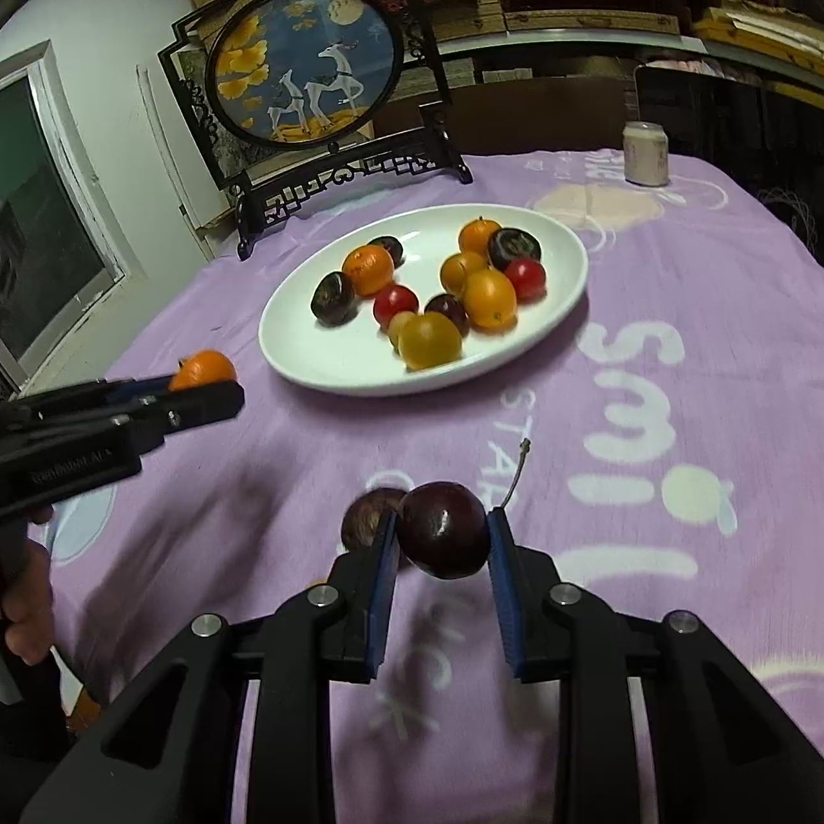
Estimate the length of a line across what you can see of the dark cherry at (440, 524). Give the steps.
Real size: about 2.8 cm
Edge pixels: (434, 482), (449, 579)
Size in the image = sqrt((449 - 434)^2 + (579 - 482)^2) = 98 px
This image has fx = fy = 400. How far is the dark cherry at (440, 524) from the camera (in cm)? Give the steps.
Distance from the camera = focal length * real size / size in the image = 400 * 2.8 / 98 = 11.4 cm
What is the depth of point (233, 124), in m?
0.415
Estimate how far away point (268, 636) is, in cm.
6.0
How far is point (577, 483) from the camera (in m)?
0.177
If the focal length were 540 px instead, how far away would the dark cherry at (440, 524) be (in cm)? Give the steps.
Distance from the camera = focal length * real size / size in the image = 540 * 2.8 / 98 = 15.4 cm
